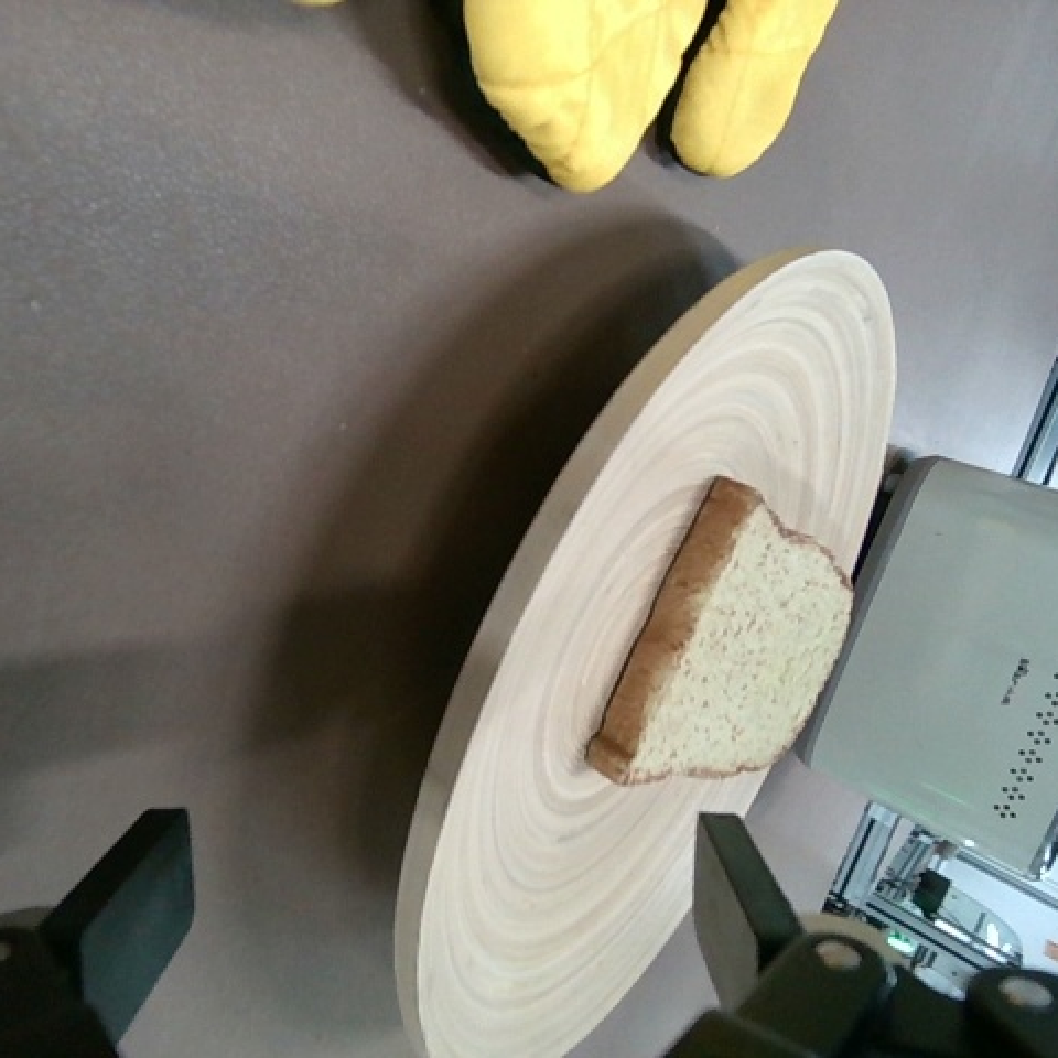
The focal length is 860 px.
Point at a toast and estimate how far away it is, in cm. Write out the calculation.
Location: (730, 640)
Edges: (675, 776), (792, 529)
Span in the image = sqrt((792 - 675)**2 + (776 - 529)**2) = 273 px
Physical span ~ 10.5 cm
Depth = focal length * physical span / span in the image = 860 * 10.5 / 273 = 33.1 cm
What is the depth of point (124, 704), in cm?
15.9
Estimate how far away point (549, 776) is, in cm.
28.6
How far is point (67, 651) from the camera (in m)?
0.146
